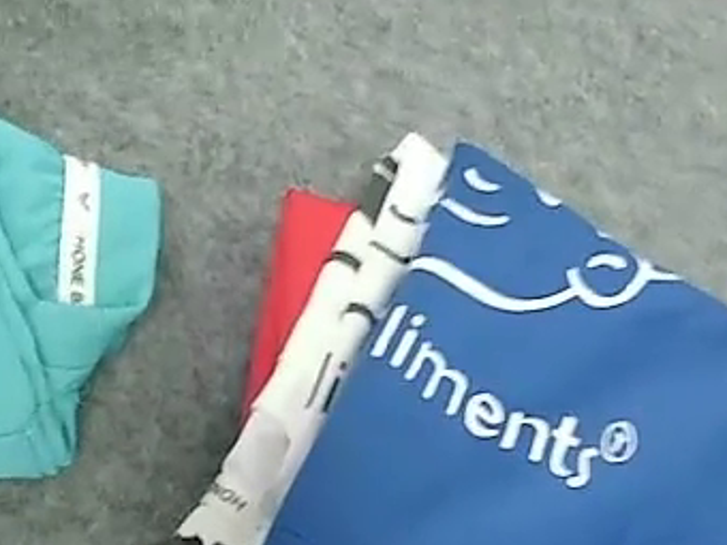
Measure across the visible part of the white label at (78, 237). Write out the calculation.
True size ≈ 4.2 cm
Opposite edges: (76, 304), (82, 161)
Size in pixels = √((82 - 76)² + (304 - 161)²) = 143 px
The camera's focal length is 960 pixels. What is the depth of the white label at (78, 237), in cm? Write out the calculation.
Depth = focal length · true size / size in pixels = 960 · 4.2 / 143 = 28.2 cm
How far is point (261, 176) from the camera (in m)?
0.338
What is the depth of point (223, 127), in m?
0.334
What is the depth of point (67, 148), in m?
0.302
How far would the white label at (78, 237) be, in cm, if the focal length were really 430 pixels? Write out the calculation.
Depth = focal length · true size / size in pixels = 430 · 4.2 / 143 = 12.6 cm
